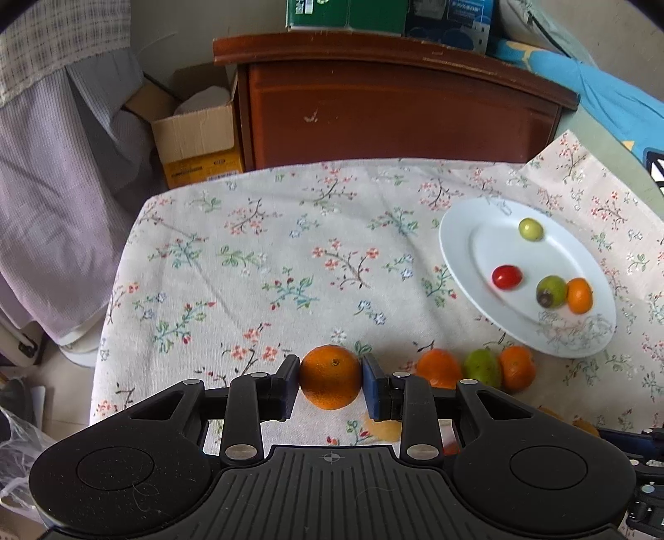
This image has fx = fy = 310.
how far between the orange at (331, 377) and the surface at (194, 428)
Give it in inches. -> ~2.9 inches.
how far between the surface at (115, 243) and the surface at (371, 174)
Give it in inches. -> ~14.7 inches.
how far between the surface at (327, 236) and the surface at (113, 409)
Give it in inches. -> ~8.6 inches.
how far between the surface at (99, 216) and the surface at (502, 408)
Give it in inches. -> ~18.7 inches.
